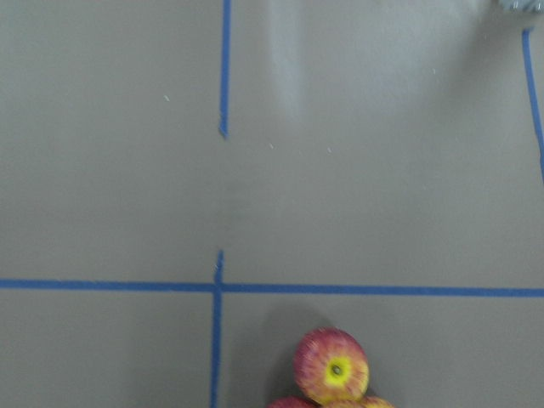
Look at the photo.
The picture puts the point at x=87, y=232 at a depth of 16.8 inches.
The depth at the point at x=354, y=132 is 18.6 inches.
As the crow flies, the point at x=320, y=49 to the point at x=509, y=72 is 9.6 inches.
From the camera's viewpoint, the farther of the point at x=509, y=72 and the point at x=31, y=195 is the point at x=509, y=72.
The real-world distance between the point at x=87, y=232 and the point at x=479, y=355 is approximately 17.5 inches.
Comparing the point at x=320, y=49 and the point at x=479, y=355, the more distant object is the point at x=320, y=49.
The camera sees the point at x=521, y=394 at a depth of 16.4 inches.
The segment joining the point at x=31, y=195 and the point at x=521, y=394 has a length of 22.5 inches.
